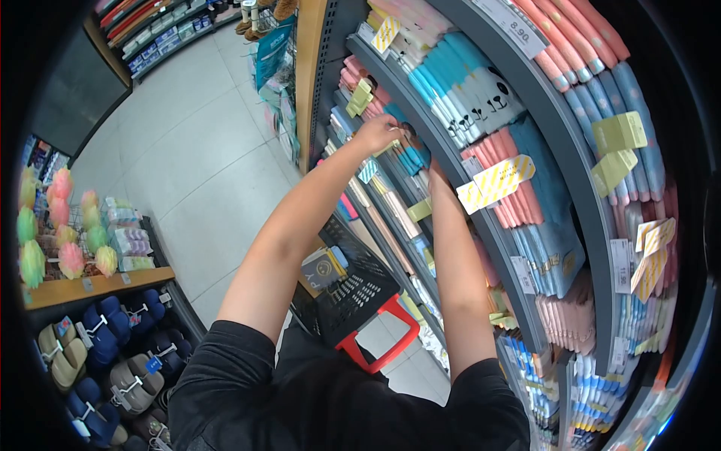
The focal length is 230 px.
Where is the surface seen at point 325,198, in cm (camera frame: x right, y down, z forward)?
(-6.7, -4.8, 33.8)

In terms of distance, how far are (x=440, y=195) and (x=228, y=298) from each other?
403 mm

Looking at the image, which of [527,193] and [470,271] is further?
[470,271]

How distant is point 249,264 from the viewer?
24.2 cm

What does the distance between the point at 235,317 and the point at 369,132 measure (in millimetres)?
372

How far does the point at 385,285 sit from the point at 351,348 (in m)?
0.335

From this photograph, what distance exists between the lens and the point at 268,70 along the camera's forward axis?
0.466 m

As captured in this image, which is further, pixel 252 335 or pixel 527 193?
pixel 527 193

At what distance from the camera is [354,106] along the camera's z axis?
54.5cm

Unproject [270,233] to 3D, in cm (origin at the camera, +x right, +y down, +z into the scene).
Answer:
(-12.3, 0.2, 26.8)

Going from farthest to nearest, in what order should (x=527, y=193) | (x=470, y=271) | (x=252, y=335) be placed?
(x=470, y=271) → (x=527, y=193) → (x=252, y=335)

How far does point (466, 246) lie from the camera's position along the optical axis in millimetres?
386

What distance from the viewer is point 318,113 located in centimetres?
72.9

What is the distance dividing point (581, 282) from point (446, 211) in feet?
1.192

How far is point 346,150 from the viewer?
36.5 cm

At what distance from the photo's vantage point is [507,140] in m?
0.289

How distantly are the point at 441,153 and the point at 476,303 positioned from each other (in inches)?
10.66

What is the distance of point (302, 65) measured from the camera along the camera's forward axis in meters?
0.460

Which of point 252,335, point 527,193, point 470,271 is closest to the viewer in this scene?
point 252,335

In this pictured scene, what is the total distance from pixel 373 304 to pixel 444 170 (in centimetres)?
64.7

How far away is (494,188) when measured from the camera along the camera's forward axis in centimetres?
33.1

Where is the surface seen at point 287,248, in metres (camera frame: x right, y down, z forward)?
(-0.105, 0.022, 0.280)
